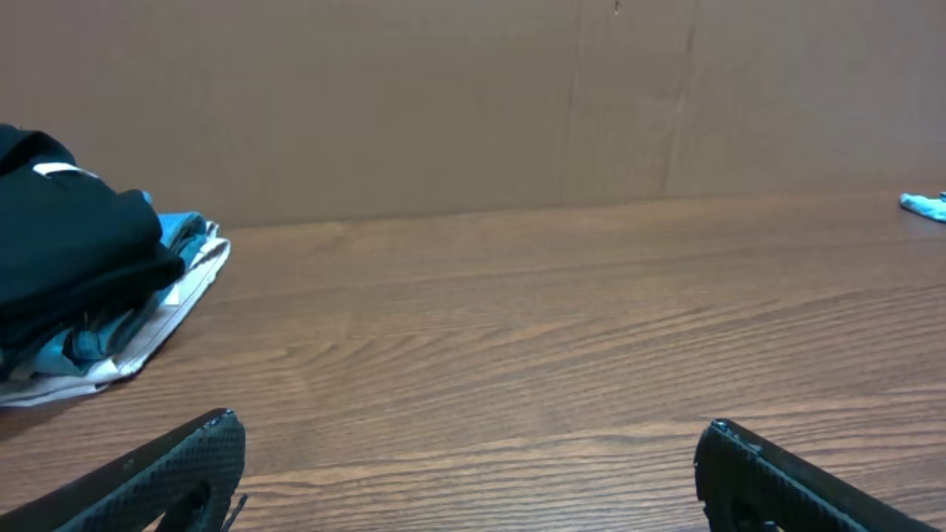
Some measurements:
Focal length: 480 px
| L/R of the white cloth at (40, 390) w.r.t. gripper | Left |
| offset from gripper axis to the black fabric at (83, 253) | Left: 25 cm / down: 6 cm |
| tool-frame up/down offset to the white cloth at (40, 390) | Down: 15 cm |
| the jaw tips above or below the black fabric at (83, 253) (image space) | Below |
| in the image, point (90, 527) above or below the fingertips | Below |
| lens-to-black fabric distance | 31 cm |
